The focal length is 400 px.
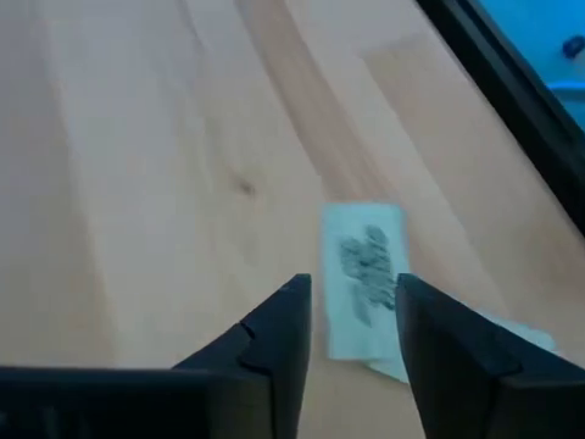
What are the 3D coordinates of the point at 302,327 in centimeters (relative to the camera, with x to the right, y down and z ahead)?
(0.2, 2.4, 8.9)

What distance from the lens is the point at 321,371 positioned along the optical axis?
138 millimetres

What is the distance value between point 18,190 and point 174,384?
0.168m

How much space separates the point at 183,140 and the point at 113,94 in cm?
4.3

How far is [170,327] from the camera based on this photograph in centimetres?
14.4

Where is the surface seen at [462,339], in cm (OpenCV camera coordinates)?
(3.0, 2.1, 6.8)

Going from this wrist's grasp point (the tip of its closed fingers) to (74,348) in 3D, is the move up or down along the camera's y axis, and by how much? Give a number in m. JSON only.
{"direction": "down", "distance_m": 0.025}

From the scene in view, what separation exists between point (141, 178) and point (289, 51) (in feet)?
0.314

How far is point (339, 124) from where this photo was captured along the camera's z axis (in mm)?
180

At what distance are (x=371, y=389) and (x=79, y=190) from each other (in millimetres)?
139

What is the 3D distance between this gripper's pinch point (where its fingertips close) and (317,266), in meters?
0.045

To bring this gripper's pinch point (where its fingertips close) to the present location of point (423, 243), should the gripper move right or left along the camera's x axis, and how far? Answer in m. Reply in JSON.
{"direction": "right", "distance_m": 0.039}

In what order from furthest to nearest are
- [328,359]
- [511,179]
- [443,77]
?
1. [443,77]
2. [511,179]
3. [328,359]

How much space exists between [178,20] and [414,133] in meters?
0.134

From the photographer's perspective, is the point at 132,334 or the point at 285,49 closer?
the point at 132,334

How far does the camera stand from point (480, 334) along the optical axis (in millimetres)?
70

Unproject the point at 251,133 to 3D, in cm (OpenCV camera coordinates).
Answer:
(-1.8, -3.8, 17.8)

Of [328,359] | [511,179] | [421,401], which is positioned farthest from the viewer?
[511,179]

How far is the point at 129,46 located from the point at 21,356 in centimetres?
14.6

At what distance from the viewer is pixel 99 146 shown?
0.174 meters

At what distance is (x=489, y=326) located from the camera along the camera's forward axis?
74mm

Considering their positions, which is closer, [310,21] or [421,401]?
[421,401]

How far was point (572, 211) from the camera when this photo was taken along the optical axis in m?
0.163

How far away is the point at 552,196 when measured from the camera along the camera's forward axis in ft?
0.549

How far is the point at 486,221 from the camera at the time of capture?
6.39 inches

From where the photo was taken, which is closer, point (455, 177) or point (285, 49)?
point (455, 177)

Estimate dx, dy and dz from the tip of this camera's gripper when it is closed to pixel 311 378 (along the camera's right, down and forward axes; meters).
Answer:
(-0.007, 0.036, 0.029)
